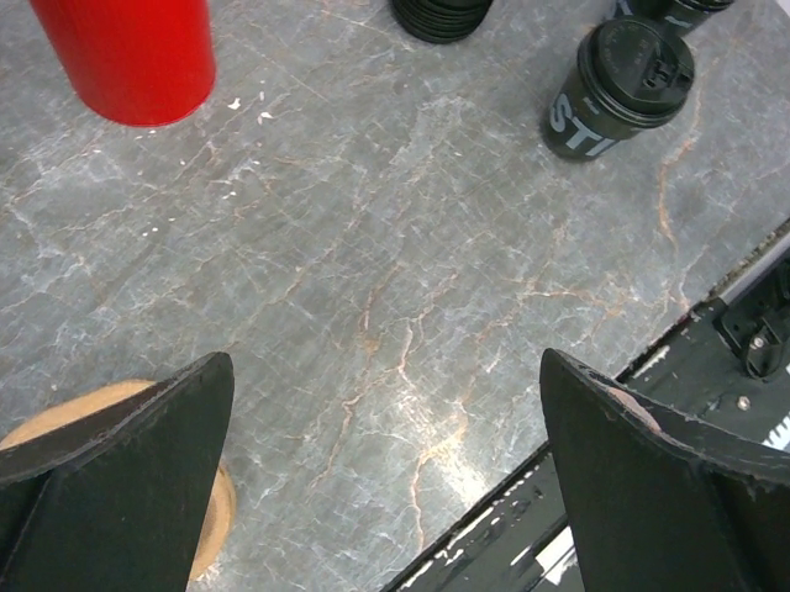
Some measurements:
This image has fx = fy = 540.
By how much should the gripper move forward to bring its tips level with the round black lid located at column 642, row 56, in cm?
30.1 centimeters

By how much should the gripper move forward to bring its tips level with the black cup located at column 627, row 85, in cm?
27.2 centimeters

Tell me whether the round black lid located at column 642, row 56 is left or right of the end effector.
right

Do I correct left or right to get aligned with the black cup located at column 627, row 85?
right

